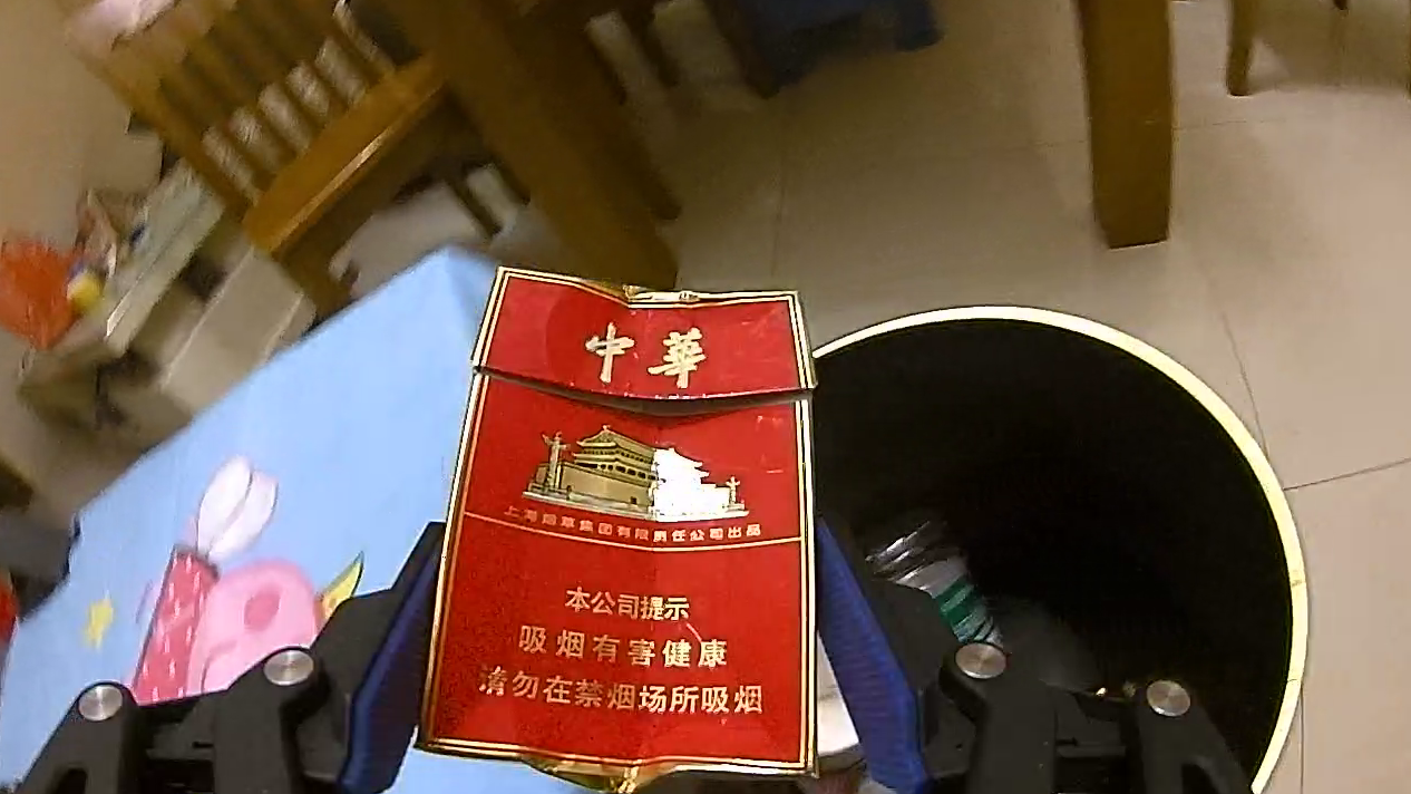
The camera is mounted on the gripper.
teleop here, will the red packet @ (622,619) fit between the pads at 10 cm open? Return a boolean. Answer: true
what depth is the red packet @ (622,619) at
(Unit: centimetres) Answer: 10 cm
